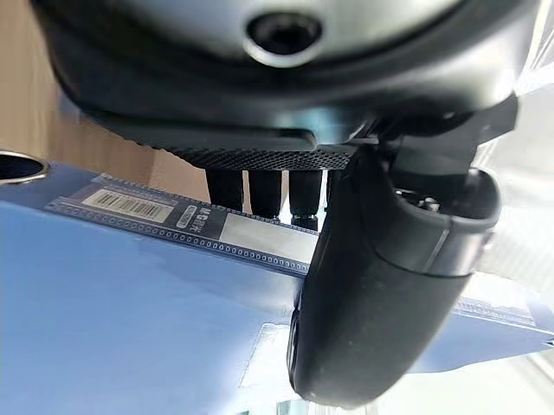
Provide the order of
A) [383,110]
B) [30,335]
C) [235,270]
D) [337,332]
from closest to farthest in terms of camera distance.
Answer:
[383,110]
[337,332]
[235,270]
[30,335]

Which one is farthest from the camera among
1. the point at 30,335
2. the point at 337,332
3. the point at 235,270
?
the point at 30,335

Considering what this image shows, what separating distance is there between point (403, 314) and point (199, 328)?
0.316 feet

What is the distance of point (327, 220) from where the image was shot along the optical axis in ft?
0.24

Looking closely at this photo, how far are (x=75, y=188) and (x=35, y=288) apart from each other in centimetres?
4.7

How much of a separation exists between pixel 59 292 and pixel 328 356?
0.12 m

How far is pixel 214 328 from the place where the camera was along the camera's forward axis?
125mm

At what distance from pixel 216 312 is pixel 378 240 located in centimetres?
8.6

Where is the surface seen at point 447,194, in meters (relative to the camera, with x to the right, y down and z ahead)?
(0.037, -0.006, 0.063)

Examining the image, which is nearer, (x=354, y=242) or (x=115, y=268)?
(x=354, y=242)

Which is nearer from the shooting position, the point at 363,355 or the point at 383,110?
the point at 383,110

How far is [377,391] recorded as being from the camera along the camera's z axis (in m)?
0.09

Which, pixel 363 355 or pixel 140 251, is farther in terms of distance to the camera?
pixel 140 251

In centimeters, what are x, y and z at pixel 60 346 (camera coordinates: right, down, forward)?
(-11.5, 6.3, 12.9)

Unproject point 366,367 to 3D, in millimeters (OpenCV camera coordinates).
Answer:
(24, 47, 83)

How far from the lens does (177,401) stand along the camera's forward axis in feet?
0.47

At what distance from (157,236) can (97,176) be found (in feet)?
0.13

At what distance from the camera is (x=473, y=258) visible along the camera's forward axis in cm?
6.1

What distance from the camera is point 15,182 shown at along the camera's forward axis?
0.321 feet

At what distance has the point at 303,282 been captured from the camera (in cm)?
9.7

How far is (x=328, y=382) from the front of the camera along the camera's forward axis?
0.292 feet

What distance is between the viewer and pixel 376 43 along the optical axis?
4.6 cm
